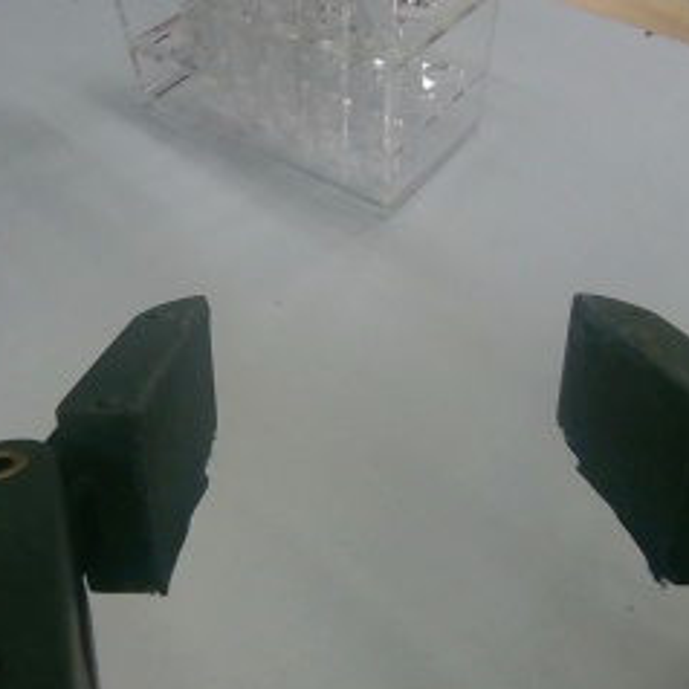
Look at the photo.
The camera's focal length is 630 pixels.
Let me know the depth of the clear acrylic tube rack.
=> 0.239 meters
